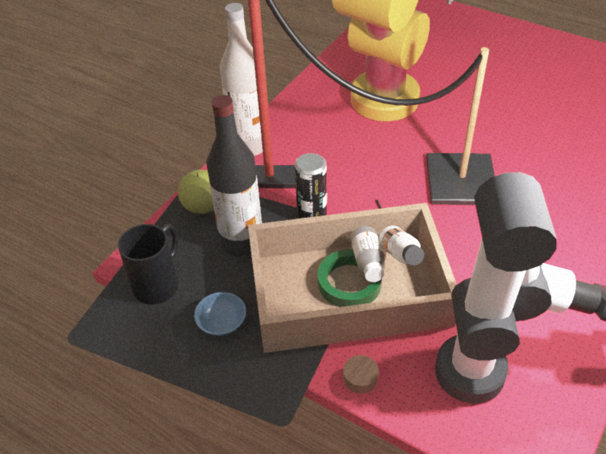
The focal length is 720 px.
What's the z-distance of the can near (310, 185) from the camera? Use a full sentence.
The depth at the can near (310, 185) is 119.5 cm.
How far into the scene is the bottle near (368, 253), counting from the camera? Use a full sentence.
From where the picture was taken, the bottle near (368, 253) is about 113.0 cm away.
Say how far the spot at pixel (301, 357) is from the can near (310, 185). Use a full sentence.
distance from the spot at pixel (301, 357) to the can near (310, 185) is roughly 28.6 cm
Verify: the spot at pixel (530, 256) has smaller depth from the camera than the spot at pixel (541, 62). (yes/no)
yes
